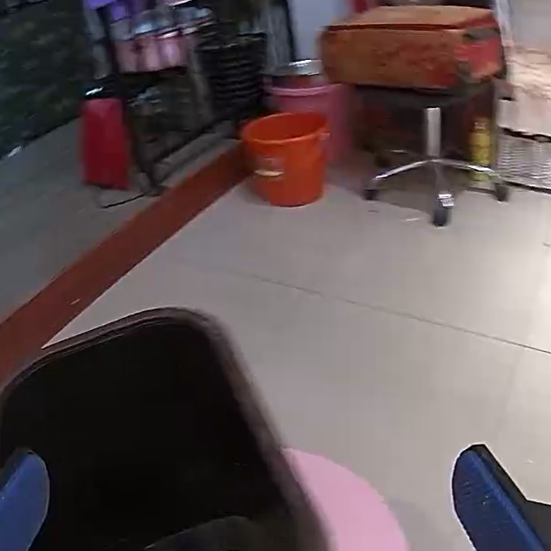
Prompt: If I poke the bin @ [123, 424] on its right side, will it slide toward the centre of the photo?
Response: No.

Prompt: Cropping away the half of the image without the part of the bin @ [123, 424], which half would be kept, right or left?
Response: Left.

